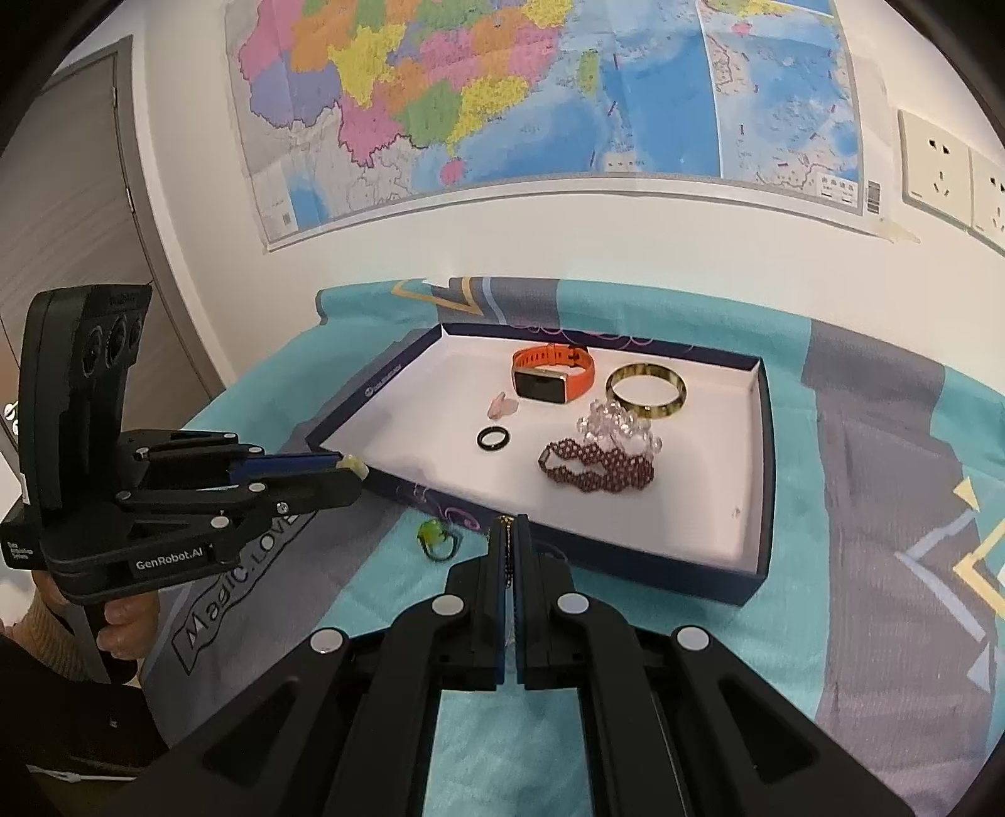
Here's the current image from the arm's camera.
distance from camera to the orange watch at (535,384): 29 cm
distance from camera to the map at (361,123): 35 cm
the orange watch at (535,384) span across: 6 cm
